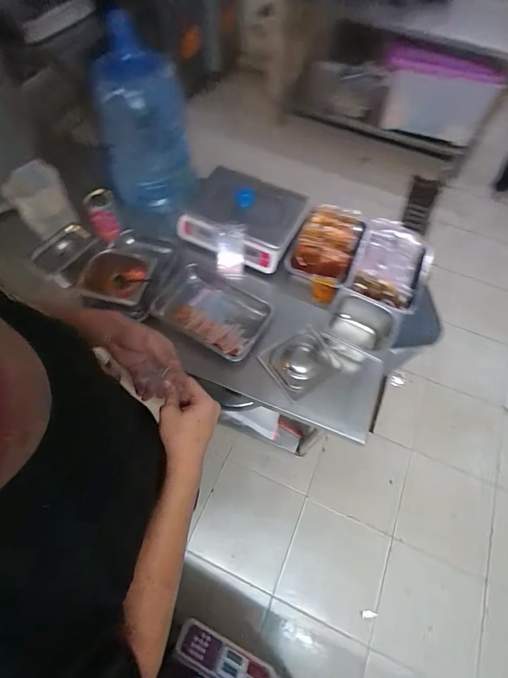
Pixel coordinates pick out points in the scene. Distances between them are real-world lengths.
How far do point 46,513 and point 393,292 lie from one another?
37.06 inches

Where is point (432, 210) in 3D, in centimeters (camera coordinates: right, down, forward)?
(130.3, -94.4, 253.0)

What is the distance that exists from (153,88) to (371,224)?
0.736 meters

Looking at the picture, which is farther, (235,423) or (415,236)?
(235,423)

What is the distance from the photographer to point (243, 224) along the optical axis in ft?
3.274

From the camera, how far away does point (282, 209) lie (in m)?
1.018

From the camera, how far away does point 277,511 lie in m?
1.542

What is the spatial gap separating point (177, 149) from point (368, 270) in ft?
2.240

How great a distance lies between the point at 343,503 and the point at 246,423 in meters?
0.564

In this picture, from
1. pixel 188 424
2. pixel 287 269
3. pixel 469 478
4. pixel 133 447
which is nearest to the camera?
pixel 188 424

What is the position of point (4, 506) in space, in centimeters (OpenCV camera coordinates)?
(-38.1, 25.5, 53.2)

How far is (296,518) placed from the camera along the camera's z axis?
150.6cm

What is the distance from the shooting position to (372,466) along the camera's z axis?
1.581m

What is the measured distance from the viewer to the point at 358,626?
1.319 m

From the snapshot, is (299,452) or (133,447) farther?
(299,452)

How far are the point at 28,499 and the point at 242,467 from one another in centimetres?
119.7

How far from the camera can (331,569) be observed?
4.849 ft

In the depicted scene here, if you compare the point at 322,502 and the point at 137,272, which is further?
the point at 322,502

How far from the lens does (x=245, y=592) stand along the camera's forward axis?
1385mm

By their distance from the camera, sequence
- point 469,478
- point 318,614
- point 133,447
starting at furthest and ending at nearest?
1. point 469,478
2. point 318,614
3. point 133,447

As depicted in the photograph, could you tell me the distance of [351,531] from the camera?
1560 millimetres

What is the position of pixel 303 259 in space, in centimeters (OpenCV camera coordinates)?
(15.0, -24.3, 105.6)

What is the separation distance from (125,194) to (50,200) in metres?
0.218
